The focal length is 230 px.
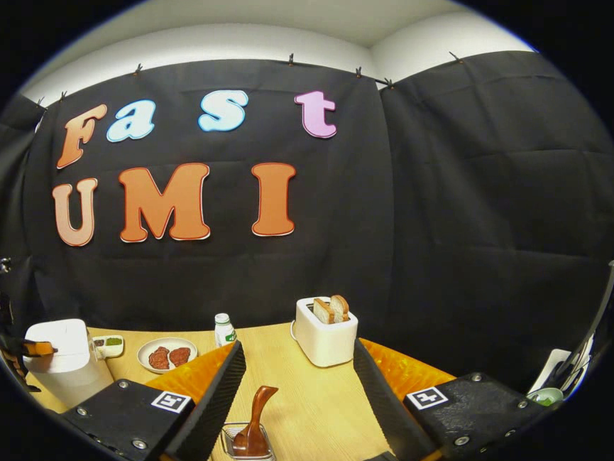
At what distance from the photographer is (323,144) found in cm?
88.8

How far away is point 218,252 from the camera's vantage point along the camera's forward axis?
787mm

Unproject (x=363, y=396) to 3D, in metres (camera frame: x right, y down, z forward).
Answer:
(0.138, 0.429, 0.378)

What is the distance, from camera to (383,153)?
968mm

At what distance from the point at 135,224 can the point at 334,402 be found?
89.4cm

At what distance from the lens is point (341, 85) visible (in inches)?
35.69

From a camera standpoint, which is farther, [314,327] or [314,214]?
[314,214]

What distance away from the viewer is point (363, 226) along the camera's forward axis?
0.95m

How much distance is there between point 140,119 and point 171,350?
3.253 feet

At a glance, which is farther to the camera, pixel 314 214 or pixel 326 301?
pixel 314 214

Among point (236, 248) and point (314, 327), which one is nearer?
point (314, 327)

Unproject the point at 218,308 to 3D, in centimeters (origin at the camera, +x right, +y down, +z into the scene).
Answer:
(-34.5, 34.6, 79.7)

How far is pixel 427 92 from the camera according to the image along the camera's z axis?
72.2 cm

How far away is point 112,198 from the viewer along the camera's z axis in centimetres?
62.1

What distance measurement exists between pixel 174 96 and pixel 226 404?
1.07m

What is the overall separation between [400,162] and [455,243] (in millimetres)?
469

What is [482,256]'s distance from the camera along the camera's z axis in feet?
1.93

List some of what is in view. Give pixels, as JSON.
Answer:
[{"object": "small wire chopstick holder", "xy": [262, 459]}, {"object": "light wooden table", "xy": [308, 415]}]
